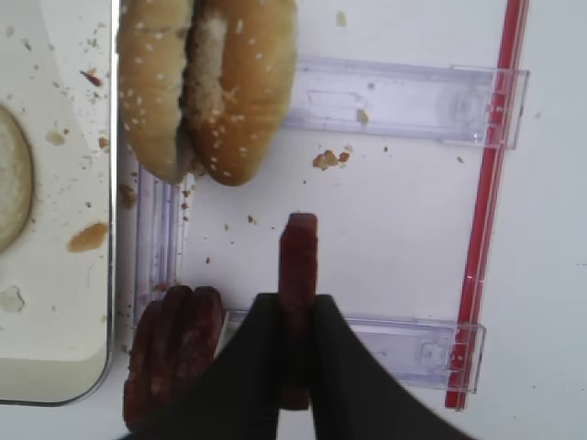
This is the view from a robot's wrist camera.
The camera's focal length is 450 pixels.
Comparing how far the meat patty at (299,260) and pixel (334,228) are from the camera, the farther is pixel (334,228).
Measured from the camera, pixel (158,373) is 0.180 metres away.
The camera depth at pixel (201,82) is 0.149 metres.
Seen from the camera, pixel (385,18) lies at a depth of 0.217 metres.
The camera depth at pixel (344,179) is 0.229 metres.
